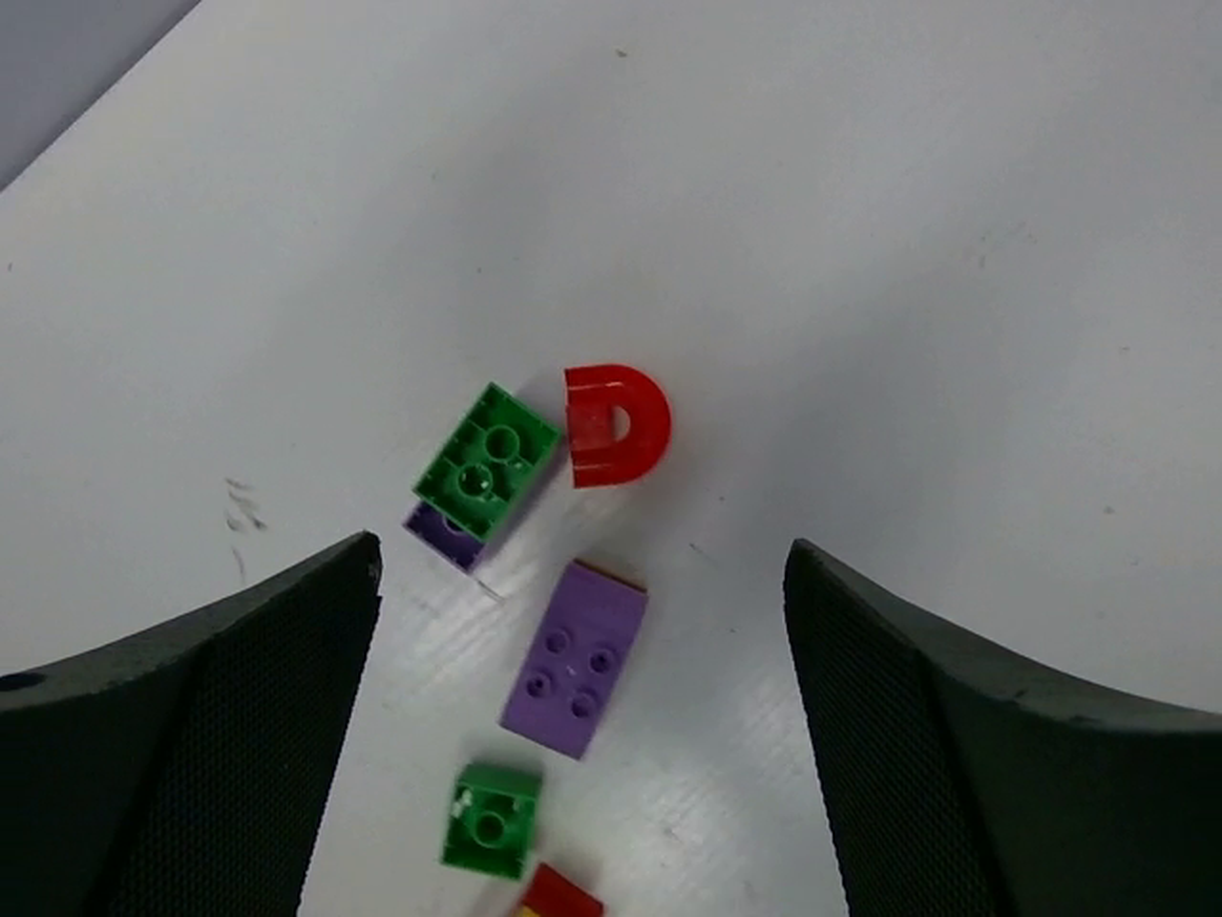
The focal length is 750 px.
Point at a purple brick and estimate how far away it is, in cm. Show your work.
Pixel: (575, 652)
Edge pixels: (540, 742), (612, 576)
Span in pixels = sqrt((612 - 540)**2 + (742 - 576)**2) = 181 px
Physical span ~ 6.1 cm
Depth = focal length * physical span / span in pixels = 750 * 6.1 / 181 = 25.3 cm
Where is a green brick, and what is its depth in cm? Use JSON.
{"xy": [487, 465], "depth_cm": 26.5}
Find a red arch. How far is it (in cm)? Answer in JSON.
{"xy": [615, 426], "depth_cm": 29.5}
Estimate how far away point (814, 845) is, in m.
0.29
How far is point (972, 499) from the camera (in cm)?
29.4
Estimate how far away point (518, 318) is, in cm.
30.4
